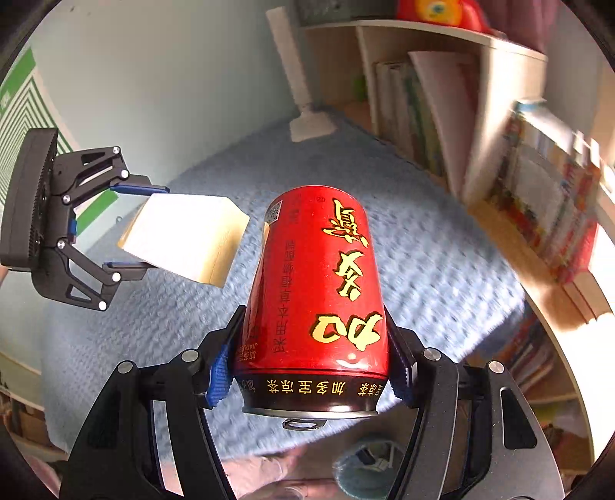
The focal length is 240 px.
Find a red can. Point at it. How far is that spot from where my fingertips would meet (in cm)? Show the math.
Where the fingertips would meet: pixel (312, 315), depth ≈ 12.9 cm
Red can: pixel (314, 292), depth ≈ 8.2 cm
Forward = object depth − fingertip depth = 8.2 − 12.9 = -4.7 cm
Right of the fingertips ≈ 0.0 cm
Down from the fingertips ≈ -2.2 cm
Straight-line distance = √(forward² + right² + down²) = √((-4.7)² + 0.0² + (-2.2)²) = 5.2 cm
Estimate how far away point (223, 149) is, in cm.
61.9
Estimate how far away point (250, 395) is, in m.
0.07
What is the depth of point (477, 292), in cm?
25.1
